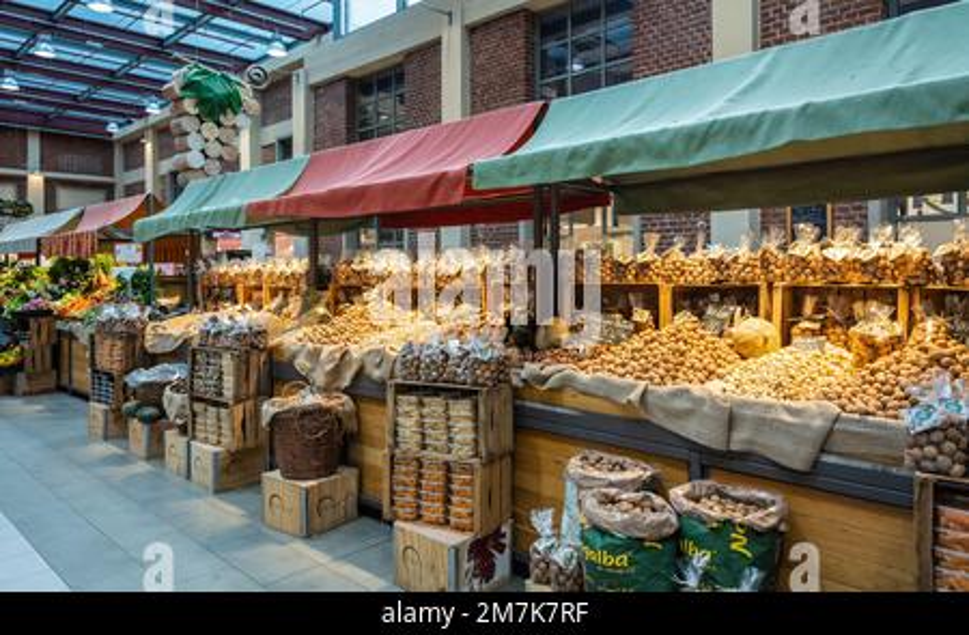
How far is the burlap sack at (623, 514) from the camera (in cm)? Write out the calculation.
Opposite edges: (580, 509), (678, 519)
Real size ≈ 38.5 cm
Apparent size = sqrt((678 - 580)^2 + (519 - 509)^2) = 99 px
Focal length ≈ 650 px
Depth = focal length * real size / apparent size = 650 * 38.5 / 99 = 252.8 cm
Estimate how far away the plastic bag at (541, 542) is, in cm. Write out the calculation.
Opposite edges: (544, 508), (542, 586)
Real size ≈ 34.0 cm
Apparent size = sqrt((544 - 542)^2 + (586 - 508)^2) = 78 px
Depth = focal length * real size / apparent size = 650 * 34.0 / 78 = 283.3 cm
